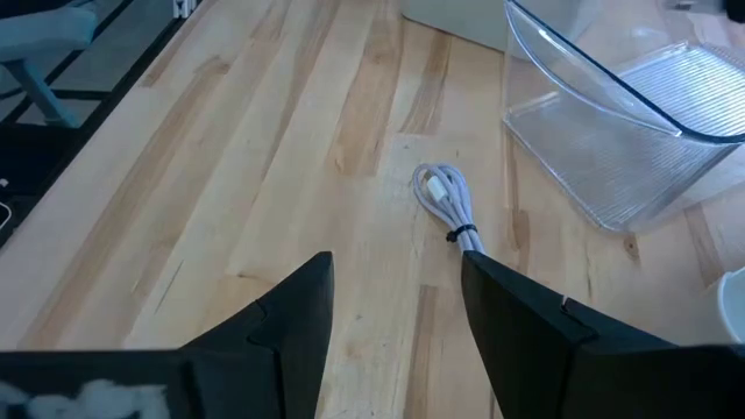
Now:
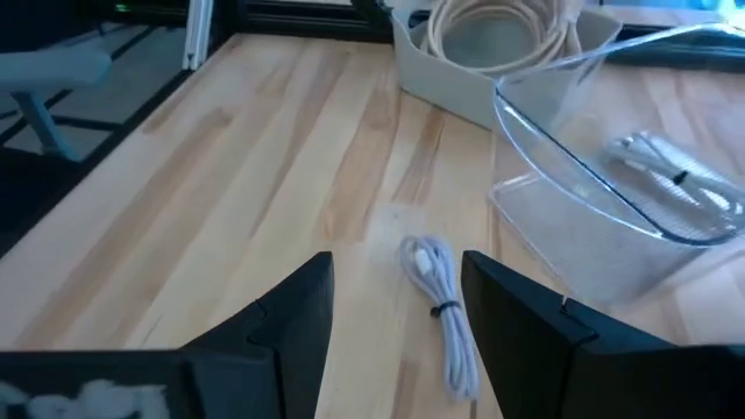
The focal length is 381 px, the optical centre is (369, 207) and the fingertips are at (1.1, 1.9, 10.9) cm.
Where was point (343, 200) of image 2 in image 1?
[351, 137]
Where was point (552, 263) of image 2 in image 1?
[569, 185]
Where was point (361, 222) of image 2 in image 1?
[371, 157]
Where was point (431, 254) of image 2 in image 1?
[444, 180]
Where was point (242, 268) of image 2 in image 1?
[256, 211]
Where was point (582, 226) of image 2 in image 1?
[603, 141]
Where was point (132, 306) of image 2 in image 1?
[152, 256]
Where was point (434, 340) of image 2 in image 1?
[452, 263]
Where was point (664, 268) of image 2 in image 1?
[690, 173]
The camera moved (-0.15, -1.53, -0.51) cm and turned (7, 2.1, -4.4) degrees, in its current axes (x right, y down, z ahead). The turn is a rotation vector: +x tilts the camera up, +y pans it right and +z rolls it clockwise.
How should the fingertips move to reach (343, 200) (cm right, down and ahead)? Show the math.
Same point in image 1: (351, 137)
Lens distortion: small
Corrected for the turn = (351, 137) rotated by (-7, -2.1, 4.4) degrees = (341, 182)
Shift in y = 182 - 200 = -18 px
Pixels from centre = 182 - 207 = -25 px
Depth = (focal length · move down - pixels from centre · move ahead) / shift = (381 · (-1.53) - (-25) · (-0.51)) / (-18) = (-582.93 - 12.75) / (-18) = -595.68 / (-18) = 33.1 cm
Right of the camera = (x - centre x) · depth / focal length = (343 - 369) · 33.1 / 381 = -2.3 cm
Down from the camera = (y - centre y) · depth / focal length = (200 - 207) · 33.1 / 381 = -0.6 cm
From the fingertips = (right, down, depth) - fingertips = (-2.3, -0.6, 33.1) - (1.1, 1.9, 10.9) = (-3.4, -2.5, 22.2) cm
If I closed now, would that point be between the fingertips? no
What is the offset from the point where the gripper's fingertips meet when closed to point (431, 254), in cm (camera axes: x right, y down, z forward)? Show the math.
Same point in image 1: (444, 180)
Lens distortion: small
Corrected for the turn = (444, 180) rotated by (-7, -2.1, 4.4) degrees = (430, 232)
Shift in y = 232 - 254 = -22 px
Pixels from centre = 232 - 207 = 25 px
Depth = (focal length · move down - pixels from centre · move ahead) / shift = (381 · (-1.53) - 25 · (-0.51)) / (-22) = (-582.93 - (-12.75)) / (-22) = -570.18 / (-22) = 25.9 cm
Right of the camera = (x - centre x) · depth / focal length = (431 - 369) · 25.9 / 381 = 4.2 cm
Down from the camera = (y - centre y) · depth / focal length = (254 - 207) · 25.9 / 381 = 3.2 cm
From the fingertips = (right, down, depth) - fingertips = (4.2, 3.2, 25.9) - (1.1, 1.9, 10.9) = (3.1, 1.3, 15.0) cm
If I closed now, would that point be between the fingertips? no
